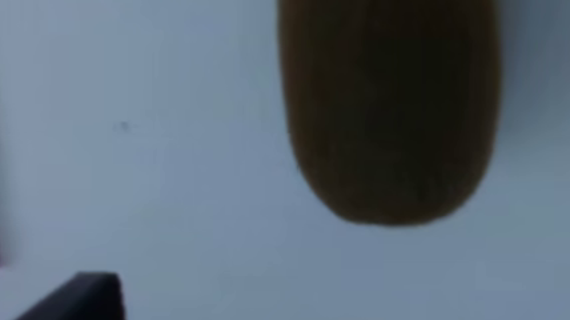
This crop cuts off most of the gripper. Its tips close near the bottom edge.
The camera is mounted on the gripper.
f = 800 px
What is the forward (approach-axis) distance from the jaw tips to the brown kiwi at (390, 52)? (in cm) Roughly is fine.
7 centimeters.

